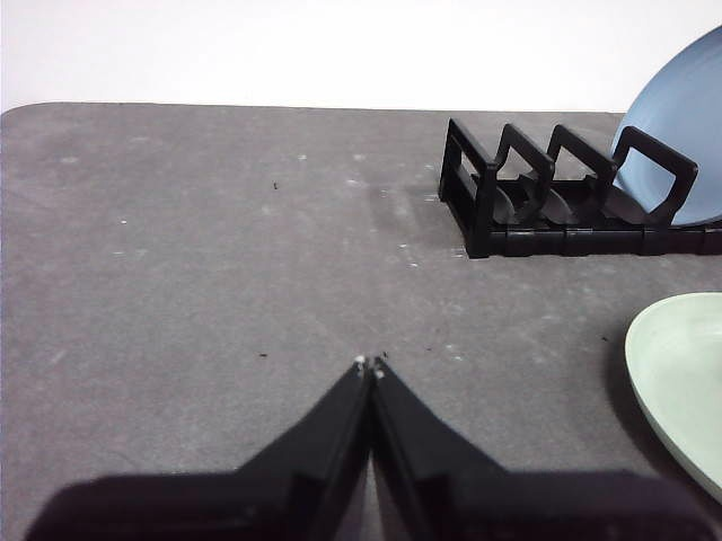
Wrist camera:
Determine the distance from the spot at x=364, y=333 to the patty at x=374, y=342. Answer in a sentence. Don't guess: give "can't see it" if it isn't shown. can't see it
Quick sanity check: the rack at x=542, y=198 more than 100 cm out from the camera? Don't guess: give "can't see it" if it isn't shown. no
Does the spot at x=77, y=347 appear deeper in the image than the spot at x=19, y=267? no
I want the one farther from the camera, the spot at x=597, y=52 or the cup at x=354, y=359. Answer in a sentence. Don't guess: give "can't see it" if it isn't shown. can't see it
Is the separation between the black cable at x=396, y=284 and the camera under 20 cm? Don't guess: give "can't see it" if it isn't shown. can't see it
